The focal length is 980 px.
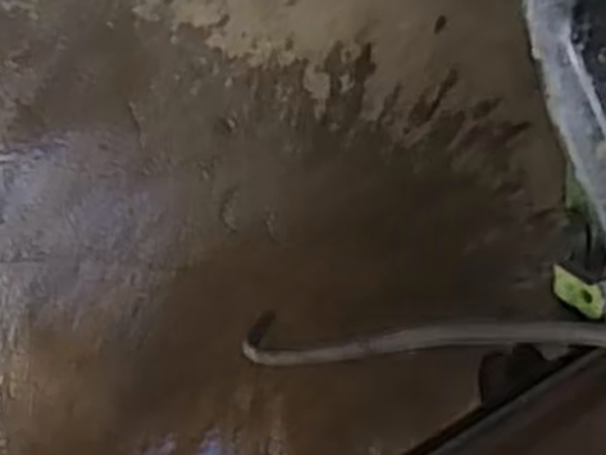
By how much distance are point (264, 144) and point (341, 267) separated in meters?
0.163

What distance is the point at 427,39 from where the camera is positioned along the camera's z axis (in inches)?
45.30

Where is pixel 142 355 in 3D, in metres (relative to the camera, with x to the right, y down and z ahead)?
(-0.176, 0.142, 1.075)

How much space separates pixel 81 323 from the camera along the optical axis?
3.436 ft

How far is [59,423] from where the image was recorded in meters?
1.031

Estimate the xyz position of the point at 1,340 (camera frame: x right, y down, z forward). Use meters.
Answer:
(-0.324, 0.122, 1.024)

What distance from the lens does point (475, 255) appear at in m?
1.142

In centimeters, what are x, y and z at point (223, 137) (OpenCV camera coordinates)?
(-8.9, -9.9, 109.6)

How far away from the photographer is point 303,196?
112.9 centimetres

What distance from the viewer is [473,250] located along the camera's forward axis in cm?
114.2

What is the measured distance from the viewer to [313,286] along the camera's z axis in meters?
1.130

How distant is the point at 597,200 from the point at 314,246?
0.652 meters

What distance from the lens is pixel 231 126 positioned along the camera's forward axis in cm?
109.7

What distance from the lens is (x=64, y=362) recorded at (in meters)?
1.038

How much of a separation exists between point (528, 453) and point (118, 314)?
2.137 feet
